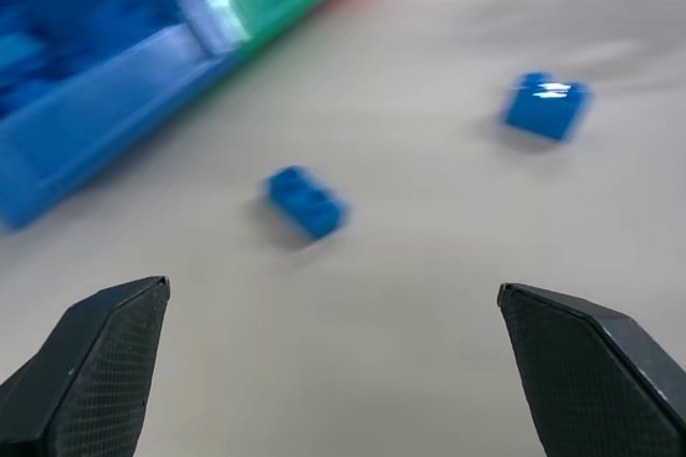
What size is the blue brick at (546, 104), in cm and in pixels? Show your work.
Physical span ~ 3.1 cm
Opposite edges: (514, 94), (581, 116)
Apparent span = sqrt((581 - 514)**2 + (116 - 94)**2) = 71 px
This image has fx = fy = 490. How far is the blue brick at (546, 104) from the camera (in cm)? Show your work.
Depth = focal length * physical span / apparent span = 490 * 3.1 / 71 = 21.4 cm
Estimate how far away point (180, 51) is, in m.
0.202
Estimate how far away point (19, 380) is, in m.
0.063
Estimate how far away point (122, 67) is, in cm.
18.6
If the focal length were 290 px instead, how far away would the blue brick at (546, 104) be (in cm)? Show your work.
Depth = focal length * physical span / apparent span = 290 * 3.1 / 71 = 12.7 cm
